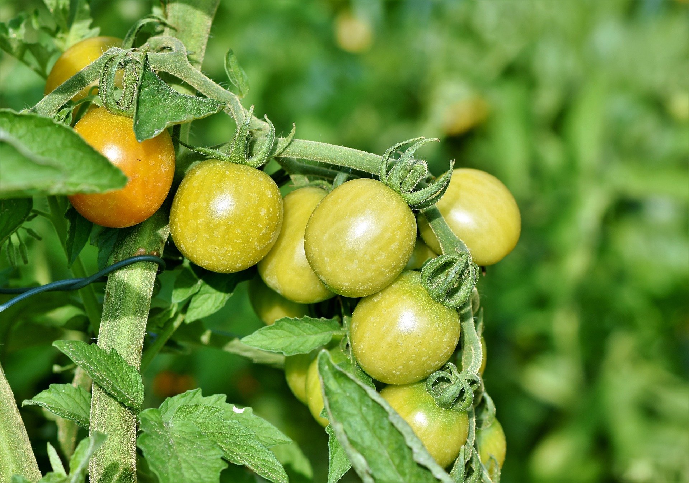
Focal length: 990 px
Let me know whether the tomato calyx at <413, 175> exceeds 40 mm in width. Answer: Nope.
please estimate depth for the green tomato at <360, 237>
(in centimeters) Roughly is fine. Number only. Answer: 28
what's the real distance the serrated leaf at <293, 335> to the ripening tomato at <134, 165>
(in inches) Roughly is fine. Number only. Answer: 3
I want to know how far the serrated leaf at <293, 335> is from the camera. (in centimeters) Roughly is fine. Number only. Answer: 30
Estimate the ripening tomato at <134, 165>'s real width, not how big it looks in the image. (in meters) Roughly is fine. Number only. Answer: 0.03
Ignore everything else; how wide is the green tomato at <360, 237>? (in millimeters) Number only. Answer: 30
